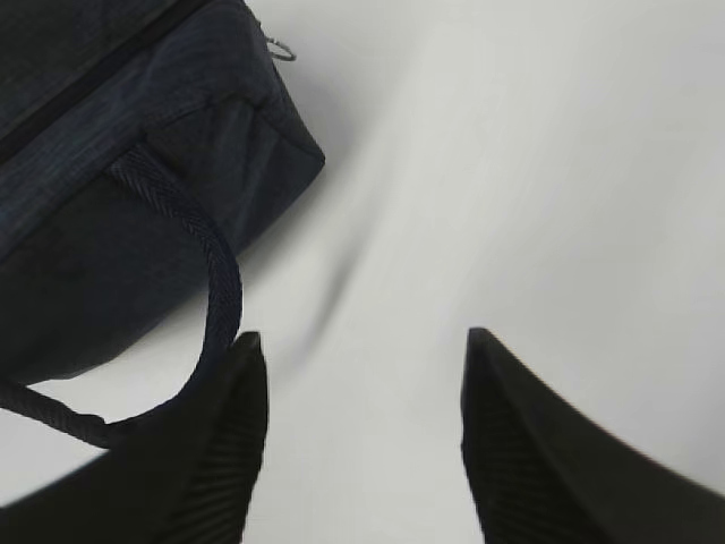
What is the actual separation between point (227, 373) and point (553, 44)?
36.0cm

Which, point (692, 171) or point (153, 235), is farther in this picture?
point (692, 171)

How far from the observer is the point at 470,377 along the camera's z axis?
106mm

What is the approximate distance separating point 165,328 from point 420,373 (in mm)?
179

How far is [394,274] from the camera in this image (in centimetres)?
38.2

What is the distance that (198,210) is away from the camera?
0.757 feet

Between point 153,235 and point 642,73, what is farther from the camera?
point 642,73

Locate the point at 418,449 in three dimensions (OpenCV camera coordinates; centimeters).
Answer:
(3.6, 13.4, 37.9)

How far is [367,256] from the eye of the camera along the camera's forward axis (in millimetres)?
383

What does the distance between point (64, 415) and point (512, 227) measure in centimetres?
28.2

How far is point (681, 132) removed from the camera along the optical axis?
0.375 m

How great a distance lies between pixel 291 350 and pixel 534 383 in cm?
30.4

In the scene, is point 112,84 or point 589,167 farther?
point 589,167

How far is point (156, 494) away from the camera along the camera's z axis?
0.064 meters

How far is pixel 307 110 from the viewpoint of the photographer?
386mm

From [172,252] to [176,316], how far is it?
138 mm

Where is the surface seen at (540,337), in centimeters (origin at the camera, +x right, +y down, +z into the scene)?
(11.9, 5.8, 37.7)

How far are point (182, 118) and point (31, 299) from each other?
94mm

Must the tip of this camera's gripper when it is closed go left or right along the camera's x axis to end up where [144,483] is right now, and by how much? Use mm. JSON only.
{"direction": "left", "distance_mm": 25}

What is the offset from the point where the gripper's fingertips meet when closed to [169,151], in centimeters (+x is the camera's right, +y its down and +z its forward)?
(-7.4, -6.4, 9.4)

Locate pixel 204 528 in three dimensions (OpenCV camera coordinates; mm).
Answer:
(-22, 38, 76)

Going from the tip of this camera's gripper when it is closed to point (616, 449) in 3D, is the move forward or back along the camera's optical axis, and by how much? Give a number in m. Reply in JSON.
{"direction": "back", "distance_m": 0.046}

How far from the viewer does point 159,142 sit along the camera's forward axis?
0.211m

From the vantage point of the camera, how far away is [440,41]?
383 mm

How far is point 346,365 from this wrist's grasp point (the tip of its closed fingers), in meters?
0.267
